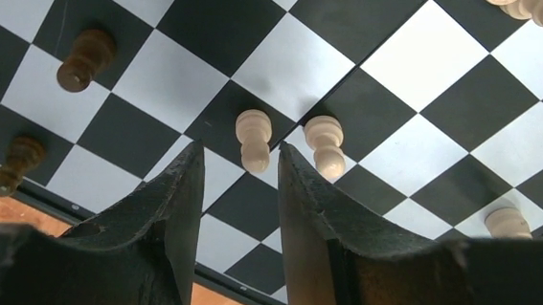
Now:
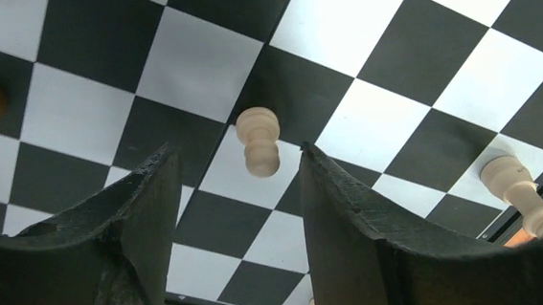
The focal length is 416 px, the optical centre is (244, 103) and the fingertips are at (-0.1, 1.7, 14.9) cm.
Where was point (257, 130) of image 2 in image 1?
[328, 136]
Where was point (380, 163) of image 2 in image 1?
[409, 188]
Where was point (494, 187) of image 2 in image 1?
[496, 233]
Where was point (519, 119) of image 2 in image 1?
[534, 180]
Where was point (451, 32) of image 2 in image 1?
[508, 96]
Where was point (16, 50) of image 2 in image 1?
[143, 13]
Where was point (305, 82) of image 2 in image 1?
[375, 106]
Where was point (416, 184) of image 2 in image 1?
[431, 213]
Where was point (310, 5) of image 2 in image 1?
[407, 44]
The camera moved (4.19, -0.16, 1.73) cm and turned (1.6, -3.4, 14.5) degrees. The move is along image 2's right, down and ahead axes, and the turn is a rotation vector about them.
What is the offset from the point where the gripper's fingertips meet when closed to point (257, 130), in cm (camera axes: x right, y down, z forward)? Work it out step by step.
Match in image 1: (328, 136)
Lens distortion: small
Corrected for the turn = (328, 136) rotated by (-1.6, 3.4, -14.5) degrees = (361, 123)
Shift in x = 361 - 257 = 104 px
Pixels from centre = 361 - 244 = 117 px
Depth = (focal length · move right - pixels from centre · move ahead) / shift = (416 · 4.19 - 117 · 1.73) / 104 = (1743.04 - 202.41) / 104 = 1540.63 / 104 = 14.8 cm
Right of the camera = (x - centre x) · depth / focal length = (257 - 244) · 14.8 / 416 = 0.5 cm
Down from the camera = (y - centre y) · depth / focal length = (130 - 103) · 14.8 / 416 = 1.0 cm
Offset = (right, down, depth) - fingertips = (0.5, 1.0, 14.8) - (-0.1, 1.7, 14.9) = (0.6, -0.7, -0.1) cm
Between the fingers? maybe
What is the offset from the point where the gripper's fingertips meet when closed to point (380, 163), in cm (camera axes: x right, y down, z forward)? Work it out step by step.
Match in image 1: (409, 188)
Lens distortion: small
Corrected for the turn = (409, 188) rotated by (-1.6, 3.4, -14.5) degrees = (457, 154)
Shift in x = 457 - 380 = 77 px
Pixels from centre = 457 - 244 = 213 px
Depth = (focal length · move right - pixels from centre · move ahead) / shift = (416 · 4.19 - 213 · 1.73) / 77 = (1743.04 - 368.49) / 77 = 1374.55 / 77 = 17.9 cm
Right of the camera = (x - centre x) · depth / focal length = (380 - 244) · 17.9 / 416 = 5.9 cm
Down from the camera = (y - centre y) · depth / focal length = (163 - 103) · 17.9 / 416 = 2.6 cm
Offset = (right, down, depth) - fingertips = (5.9, 2.6, 17.9) - (-0.1, 1.7, 14.9) = (6.0, 0.9, 3.0) cm
Between the fingers? no
